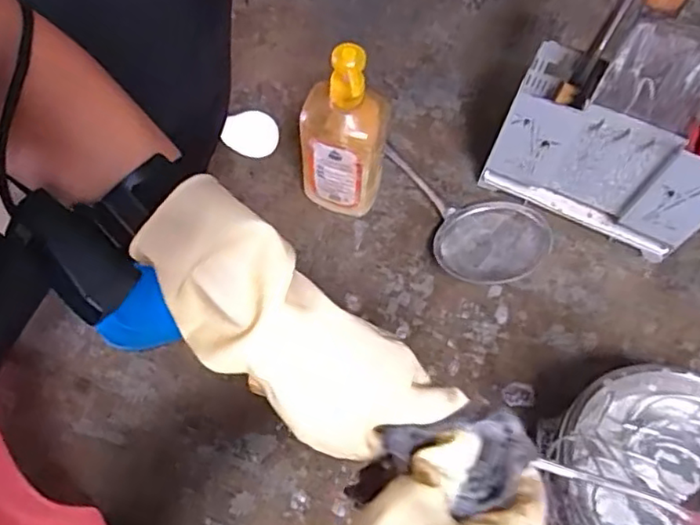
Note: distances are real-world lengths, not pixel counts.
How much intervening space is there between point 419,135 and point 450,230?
15.8cm

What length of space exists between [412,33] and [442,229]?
33.6cm

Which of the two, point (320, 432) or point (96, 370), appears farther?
point (96, 370)

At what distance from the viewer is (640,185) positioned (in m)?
0.703

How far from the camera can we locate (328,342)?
344 millimetres

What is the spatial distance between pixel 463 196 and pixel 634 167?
20.1 cm

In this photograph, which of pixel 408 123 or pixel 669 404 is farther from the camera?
pixel 408 123

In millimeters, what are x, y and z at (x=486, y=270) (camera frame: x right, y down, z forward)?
(167, 10, 775)

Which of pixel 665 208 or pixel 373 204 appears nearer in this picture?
pixel 665 208

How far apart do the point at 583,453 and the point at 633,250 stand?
297 millimetres

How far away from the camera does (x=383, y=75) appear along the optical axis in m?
0.885

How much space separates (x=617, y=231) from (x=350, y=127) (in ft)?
1.203

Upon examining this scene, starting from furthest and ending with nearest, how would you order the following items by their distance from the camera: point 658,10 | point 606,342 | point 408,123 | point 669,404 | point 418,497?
1. point 408,123
2. point 606,342
3. point 669,404
4. point 658,10
5. point 418,497

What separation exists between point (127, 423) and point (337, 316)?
43.6 cm

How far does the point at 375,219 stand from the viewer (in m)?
0.791

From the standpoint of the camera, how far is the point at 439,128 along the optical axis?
2.814ft

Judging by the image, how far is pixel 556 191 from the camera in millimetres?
777

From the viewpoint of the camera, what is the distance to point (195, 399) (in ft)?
2.305

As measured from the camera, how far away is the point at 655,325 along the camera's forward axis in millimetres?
750

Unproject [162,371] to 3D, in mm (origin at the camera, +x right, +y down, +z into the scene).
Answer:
(-213, 124, 709)

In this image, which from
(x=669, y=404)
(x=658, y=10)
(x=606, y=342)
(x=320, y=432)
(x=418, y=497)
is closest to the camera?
(x=418, y=497)

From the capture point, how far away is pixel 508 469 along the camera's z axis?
0.349 m

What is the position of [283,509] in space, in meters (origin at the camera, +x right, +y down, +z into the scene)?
(-0.070, 0.258, 0.664)
